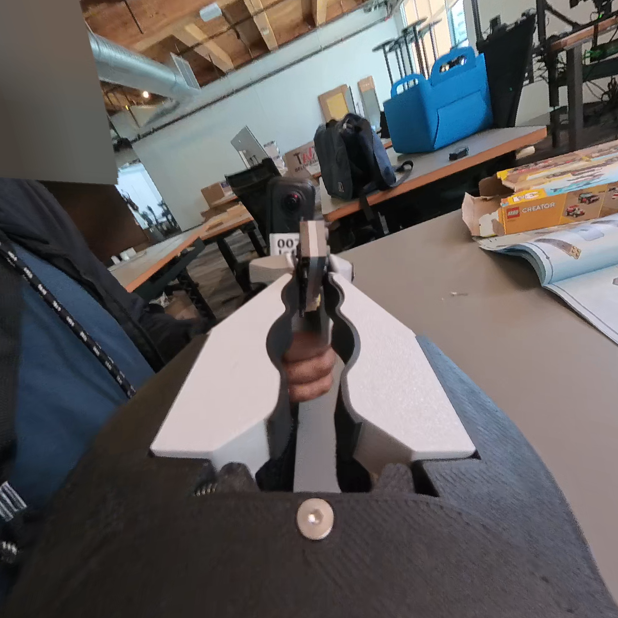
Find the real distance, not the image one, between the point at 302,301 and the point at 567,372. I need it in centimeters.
about 23.8 cm

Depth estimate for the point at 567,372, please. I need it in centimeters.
about 24.7 cm

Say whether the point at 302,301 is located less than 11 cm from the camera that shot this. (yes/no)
no

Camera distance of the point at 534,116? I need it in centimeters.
about 341.3 cm

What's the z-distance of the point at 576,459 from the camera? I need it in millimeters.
about 196 mm

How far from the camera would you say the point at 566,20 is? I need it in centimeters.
about 190.9 cm

